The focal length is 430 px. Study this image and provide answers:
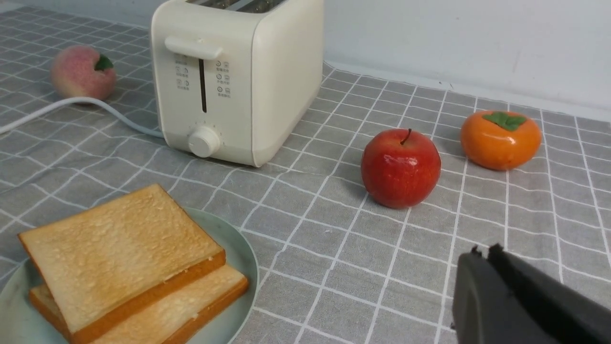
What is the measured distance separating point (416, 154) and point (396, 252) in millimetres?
97

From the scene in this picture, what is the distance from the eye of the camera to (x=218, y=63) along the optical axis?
1.351ft

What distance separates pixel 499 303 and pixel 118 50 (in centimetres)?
83.5

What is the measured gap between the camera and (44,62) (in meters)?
0.723

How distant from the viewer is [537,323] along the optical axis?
0.272 feet

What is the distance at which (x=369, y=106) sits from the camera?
0.656 meters

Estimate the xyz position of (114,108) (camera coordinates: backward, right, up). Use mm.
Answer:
(-601, -277, 99)

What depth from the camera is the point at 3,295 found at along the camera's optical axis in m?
0.312

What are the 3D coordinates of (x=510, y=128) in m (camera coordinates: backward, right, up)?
(-0.498, 0.223, 0.059)

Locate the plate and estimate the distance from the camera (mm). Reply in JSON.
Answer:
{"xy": [243, 267], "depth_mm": 364}

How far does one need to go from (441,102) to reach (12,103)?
0.623 meters

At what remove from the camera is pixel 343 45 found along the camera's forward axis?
0.772 m

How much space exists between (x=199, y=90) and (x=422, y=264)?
273 millimetres

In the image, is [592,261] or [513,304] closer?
[513,304]

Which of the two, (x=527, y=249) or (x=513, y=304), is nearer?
(x=513, y=304)

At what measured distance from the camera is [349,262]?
390 mm

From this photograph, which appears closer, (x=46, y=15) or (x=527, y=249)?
(x=527, y=249)

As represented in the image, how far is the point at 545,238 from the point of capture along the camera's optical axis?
1.410 ft
